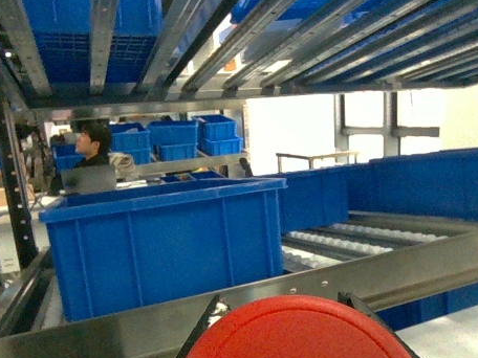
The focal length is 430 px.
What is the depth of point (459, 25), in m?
1.059
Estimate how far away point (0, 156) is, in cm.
100.1
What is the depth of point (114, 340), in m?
0.552
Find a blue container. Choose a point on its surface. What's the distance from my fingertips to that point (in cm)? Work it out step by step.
Where the fingertips would meet: at (283, 307), depth: about 10.0 cm
Blue container: at (130, 248), depth: about 57.1 cm
Forward = object depth - fingertip depth = 57.1 - 10.0 = 47.1 cm
Right of the fingertips: about -16.4 cm
Down from the fingertips: about 2.8 cm
Straight-line distance = sqrt(forward^2 + right^2 + down^2) = sqrt(47.1^2 + (-16.4)^2 + 2.8^2) = 50.0 cm
